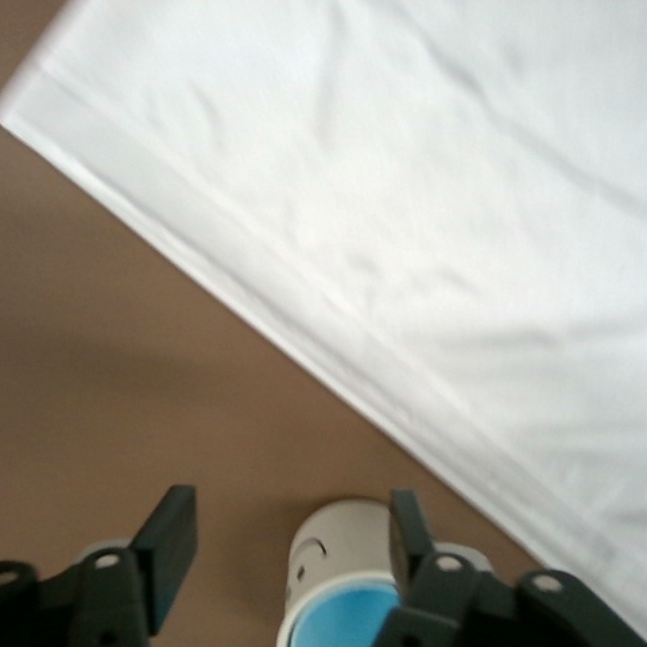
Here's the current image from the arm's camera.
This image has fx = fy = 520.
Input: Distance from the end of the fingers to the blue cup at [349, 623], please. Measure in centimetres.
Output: Roughly 12 centimetres.
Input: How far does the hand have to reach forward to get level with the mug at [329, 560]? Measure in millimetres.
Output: 102 millimetres more.
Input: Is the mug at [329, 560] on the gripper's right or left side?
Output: Pretty sure it's right.
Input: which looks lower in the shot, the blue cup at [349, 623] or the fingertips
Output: In the shot, the blue cup at [349, 623] appears lower than the fingertips.
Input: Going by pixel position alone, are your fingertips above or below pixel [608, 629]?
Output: The fingertips appear above pixel [608, 629] in the 2D image.
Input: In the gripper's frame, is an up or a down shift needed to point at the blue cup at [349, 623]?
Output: The gripper should go down.
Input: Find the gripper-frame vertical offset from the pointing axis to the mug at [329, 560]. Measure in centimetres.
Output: Go 7 centimetres down.
